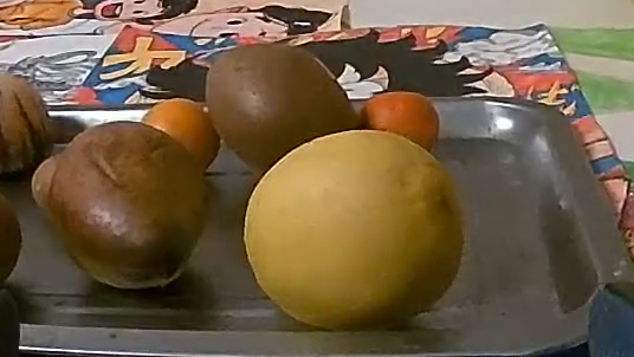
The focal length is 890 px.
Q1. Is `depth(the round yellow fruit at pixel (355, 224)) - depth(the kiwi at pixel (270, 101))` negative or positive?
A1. Negative.

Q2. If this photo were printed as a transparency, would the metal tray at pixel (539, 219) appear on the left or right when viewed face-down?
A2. Left.

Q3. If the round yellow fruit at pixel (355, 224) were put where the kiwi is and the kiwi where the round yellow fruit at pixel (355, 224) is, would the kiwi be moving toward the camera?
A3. Yes.

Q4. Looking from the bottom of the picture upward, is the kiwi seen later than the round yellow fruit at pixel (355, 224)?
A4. Yes.

